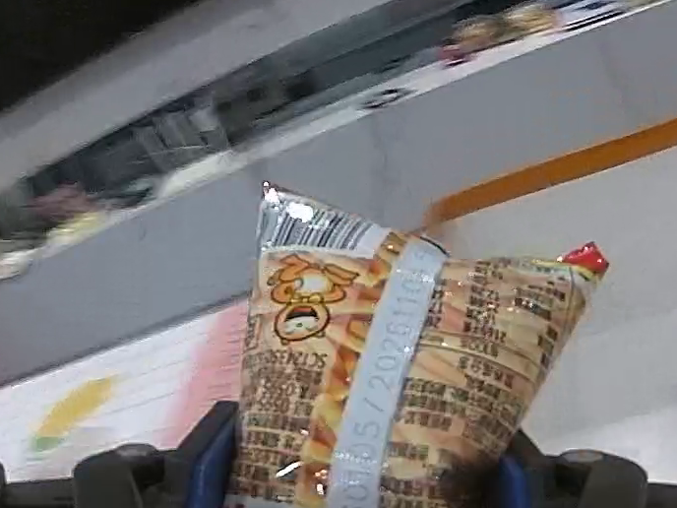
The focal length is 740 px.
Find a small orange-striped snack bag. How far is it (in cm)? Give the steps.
Location: (392, 365)
Edges: (242, 369), (519, 420)
Apparent span = √((519 − 242)² + (420 − 369)²) = 282 px
Real span ≈ 4.4 cm
Distance = focal length × real span ÷ apparent span = 740 × 4.4 ÷ 282 = 11.5 cm
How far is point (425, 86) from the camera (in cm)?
153.3
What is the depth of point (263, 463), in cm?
10.6
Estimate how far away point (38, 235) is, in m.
1.97
